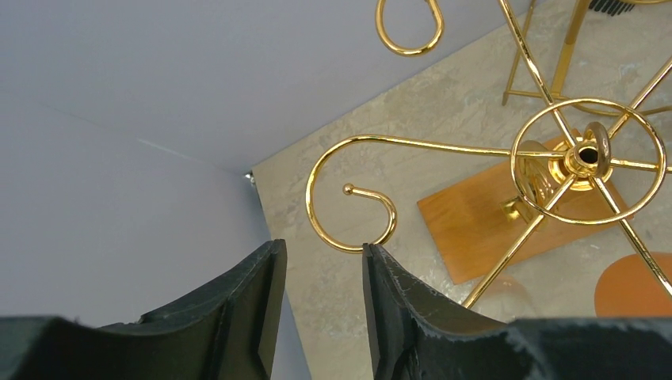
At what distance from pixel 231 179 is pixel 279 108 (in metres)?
0.18

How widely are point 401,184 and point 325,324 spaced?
0.24 m

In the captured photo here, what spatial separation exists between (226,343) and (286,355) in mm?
503

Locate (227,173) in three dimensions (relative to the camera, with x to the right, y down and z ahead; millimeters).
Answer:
(-201, -32, 608)

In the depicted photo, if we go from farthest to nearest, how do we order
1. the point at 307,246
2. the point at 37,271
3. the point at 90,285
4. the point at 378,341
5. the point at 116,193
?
the point at 307,246 > the point at 116,193 > the point at 90,285 > the point at 37,271 > the point at 378,341

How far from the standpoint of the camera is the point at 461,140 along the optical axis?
0.49m

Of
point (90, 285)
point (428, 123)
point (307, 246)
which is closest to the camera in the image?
point (90, 285)

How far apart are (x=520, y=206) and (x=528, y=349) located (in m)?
0.44

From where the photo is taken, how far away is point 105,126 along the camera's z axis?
1.381 feet

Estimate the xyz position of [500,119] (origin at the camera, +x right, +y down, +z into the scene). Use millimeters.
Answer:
(222, -99, 471)

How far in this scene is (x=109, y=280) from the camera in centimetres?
34.6

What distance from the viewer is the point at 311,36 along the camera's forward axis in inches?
16.10

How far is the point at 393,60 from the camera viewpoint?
19.39 inches

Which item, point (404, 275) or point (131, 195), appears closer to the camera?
point (404, 275)

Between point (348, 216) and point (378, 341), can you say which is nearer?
point (378, 341)

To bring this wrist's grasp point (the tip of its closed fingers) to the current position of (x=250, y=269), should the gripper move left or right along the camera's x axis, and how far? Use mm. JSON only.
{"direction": "left", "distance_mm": 20}

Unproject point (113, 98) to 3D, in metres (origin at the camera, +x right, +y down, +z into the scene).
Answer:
(-0.261, -0.107, 0.390)

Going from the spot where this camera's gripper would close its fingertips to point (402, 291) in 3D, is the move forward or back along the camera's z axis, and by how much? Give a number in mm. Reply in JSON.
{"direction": "back", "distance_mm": 61}

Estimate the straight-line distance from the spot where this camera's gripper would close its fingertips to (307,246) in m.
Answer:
0.42

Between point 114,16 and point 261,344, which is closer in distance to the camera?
point 261,344

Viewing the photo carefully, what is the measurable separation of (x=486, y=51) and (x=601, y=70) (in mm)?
145

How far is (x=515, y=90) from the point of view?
46.5 centimetres

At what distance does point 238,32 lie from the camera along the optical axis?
1.218ft

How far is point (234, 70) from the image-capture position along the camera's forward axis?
416mm

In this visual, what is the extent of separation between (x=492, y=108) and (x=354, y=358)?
408mm

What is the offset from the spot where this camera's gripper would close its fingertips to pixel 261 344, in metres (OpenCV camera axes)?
(-0.015, 0.019, -0.052)

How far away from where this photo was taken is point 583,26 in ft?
1.47
